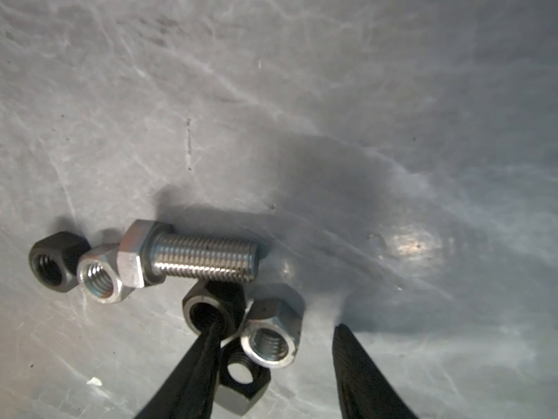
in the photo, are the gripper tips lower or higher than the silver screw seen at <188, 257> Lower.
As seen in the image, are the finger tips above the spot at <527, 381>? Yes.
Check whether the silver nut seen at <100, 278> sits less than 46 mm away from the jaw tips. no
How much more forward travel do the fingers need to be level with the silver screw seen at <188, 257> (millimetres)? About 9 mm.
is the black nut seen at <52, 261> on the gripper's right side no
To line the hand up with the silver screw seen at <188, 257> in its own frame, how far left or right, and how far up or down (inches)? 1.3 in to the left; 1.2 in up.
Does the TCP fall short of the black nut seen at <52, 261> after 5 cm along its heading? no
